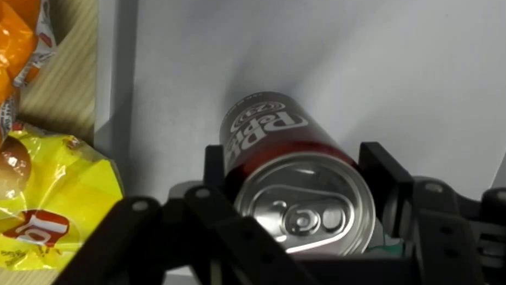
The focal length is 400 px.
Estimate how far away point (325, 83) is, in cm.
26.2
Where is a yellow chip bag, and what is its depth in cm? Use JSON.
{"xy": [11, 214], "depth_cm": 24.1}
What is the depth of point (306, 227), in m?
0.144
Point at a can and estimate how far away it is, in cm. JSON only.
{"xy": [295, 181], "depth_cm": 14.3}
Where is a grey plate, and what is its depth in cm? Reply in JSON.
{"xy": [384, 24], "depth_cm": 25.0}
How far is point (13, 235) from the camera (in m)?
0.225
